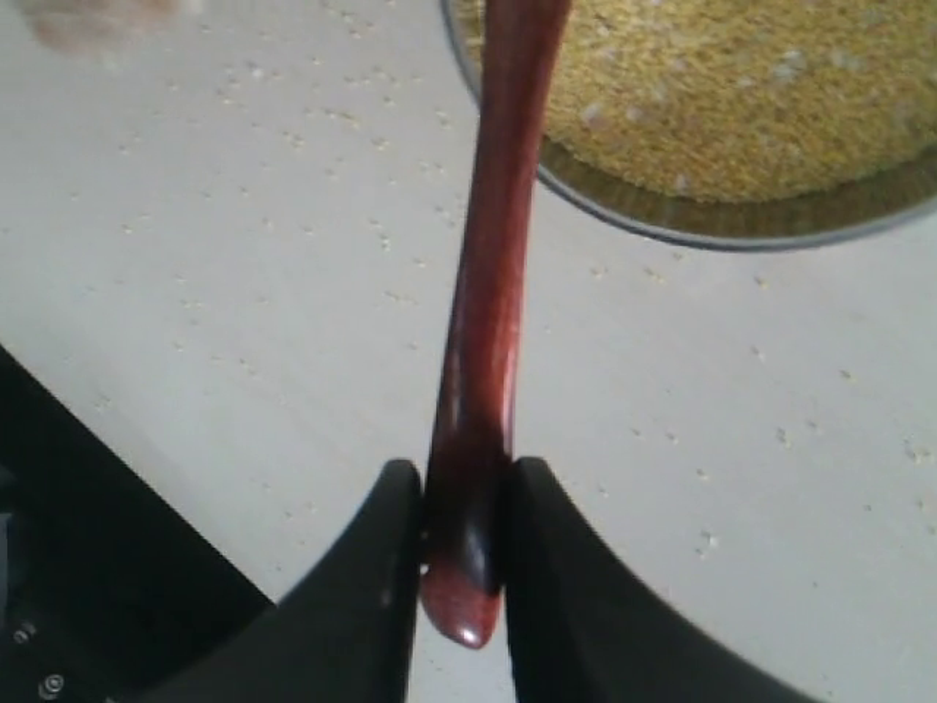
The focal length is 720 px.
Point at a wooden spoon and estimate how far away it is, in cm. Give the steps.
Location: (470, 453)
Endpoints: (451, 316), (519, 324)
Size in pixels = √((519 - 451)² + (324 - 316)²) = 68 px
Real size ≈ 1.0 cm
Distance from the camera = focal length · real size / size in pixels = 720 · 1.0 / 68 = 10.6 cm
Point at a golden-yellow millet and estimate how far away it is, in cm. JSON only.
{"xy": [729, 101], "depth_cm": 16.4}
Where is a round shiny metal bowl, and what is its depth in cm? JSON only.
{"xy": [870, 205], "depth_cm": 14.9}
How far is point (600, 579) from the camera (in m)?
0.083
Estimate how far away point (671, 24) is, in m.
0.163
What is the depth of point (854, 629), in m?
0.241
